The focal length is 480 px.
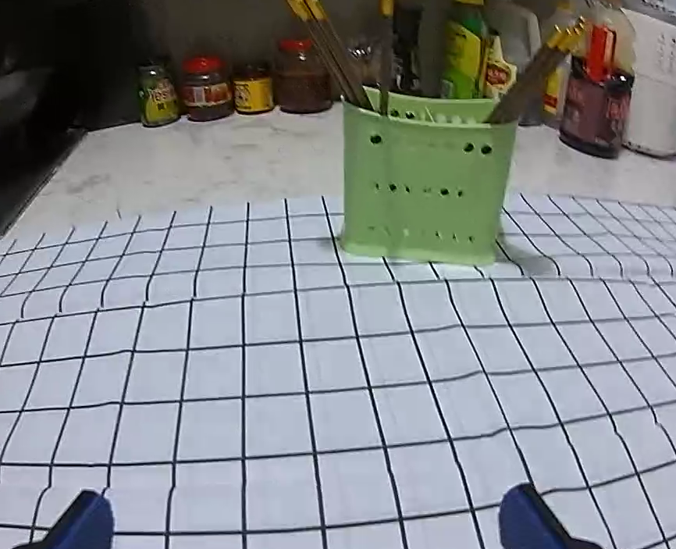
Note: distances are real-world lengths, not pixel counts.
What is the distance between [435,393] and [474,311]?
0.094m

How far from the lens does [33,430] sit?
0.829 ft

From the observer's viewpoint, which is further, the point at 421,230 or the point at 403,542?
the point at 421,230

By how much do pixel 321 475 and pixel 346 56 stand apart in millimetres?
276

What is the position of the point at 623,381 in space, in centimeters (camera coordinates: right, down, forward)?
(21.0, 6.8, 30.1)

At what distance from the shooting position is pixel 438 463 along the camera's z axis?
24.8cm

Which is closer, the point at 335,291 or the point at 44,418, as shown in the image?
the point at 44,418

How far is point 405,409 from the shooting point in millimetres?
281

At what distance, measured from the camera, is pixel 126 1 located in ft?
2.262

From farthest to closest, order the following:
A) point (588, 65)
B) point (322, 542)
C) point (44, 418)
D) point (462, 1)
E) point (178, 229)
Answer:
point (462, 1) > point (588, 65) > point (178, 229) > point (44, 418) > point (322, 542)

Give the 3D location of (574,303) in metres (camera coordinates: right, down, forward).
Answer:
(0.200, 0.017, 0.373)

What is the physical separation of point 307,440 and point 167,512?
89 mm

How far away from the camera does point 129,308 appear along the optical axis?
35.3 centimetres

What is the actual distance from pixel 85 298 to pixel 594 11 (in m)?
0.821

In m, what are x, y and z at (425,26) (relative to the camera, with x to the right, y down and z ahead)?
(0.162, -0.460, 0.789)

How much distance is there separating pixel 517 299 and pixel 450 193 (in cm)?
10.1

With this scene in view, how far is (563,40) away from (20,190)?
0.666 metres

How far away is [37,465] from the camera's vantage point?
231 mm

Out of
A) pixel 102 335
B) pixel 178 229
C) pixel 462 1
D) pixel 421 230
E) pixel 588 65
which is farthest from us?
pixel 462 1

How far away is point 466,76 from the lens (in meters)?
0.789

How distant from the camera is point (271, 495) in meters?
0.229

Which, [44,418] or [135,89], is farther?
[135,89]

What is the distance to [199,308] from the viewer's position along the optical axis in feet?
1.156
